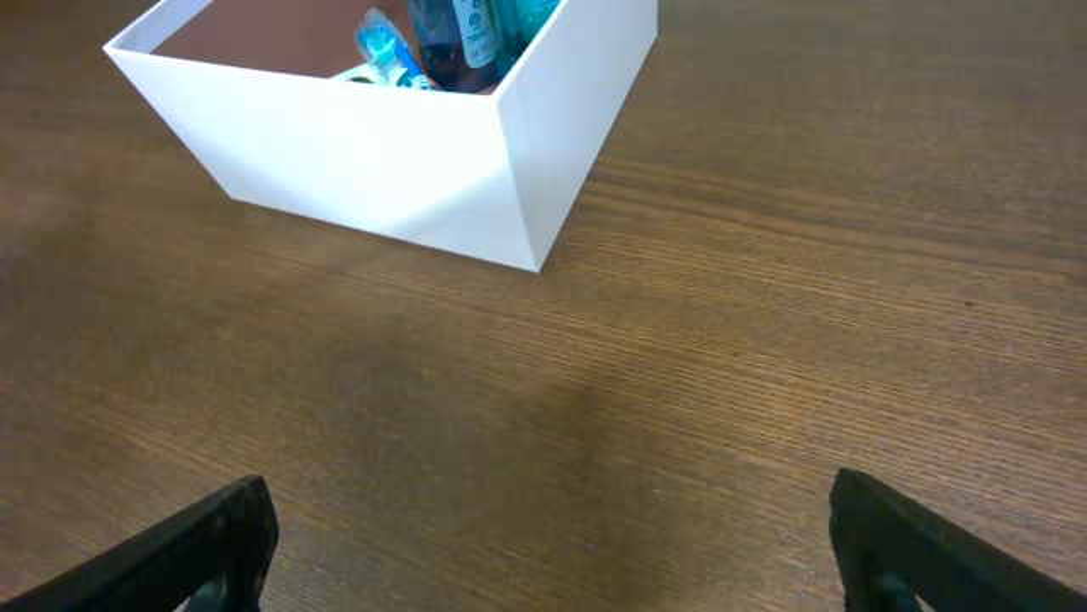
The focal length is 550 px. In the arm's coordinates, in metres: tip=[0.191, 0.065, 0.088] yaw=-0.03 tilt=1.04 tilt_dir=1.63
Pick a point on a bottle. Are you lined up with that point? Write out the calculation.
Bottle: at (454, 31)
Spot straight below the gripper: (583, 589)
Error right in the picture: about -0.057 m
Error up in the picture: about 0.261 m
Picture right, in the arm's axes = (cos(yaw), sin(yaw)) = (cos(-0.03), sin(-0.03)) = (1.000, -0.030)
Picture up, in the arm's axes = (-sin(yaw), cos(yaw)) = (0.030, 1.000)
Move = error right * picture right + error up * picture up = -0.057 * (1.000, -0.030) + 0.261 * (0.030, 1.000) = (-0.049, 0.263) m
Target = tip + move = (0.191, 0.065) + (-0.049, 0.263) = (0.142, 0.328) m
Distance to move = sqrt((-0.049)^2 + 0.263^2) = 0.268 m
Lined up (within 0.02 m)? 0.268 >= 0.02, so no
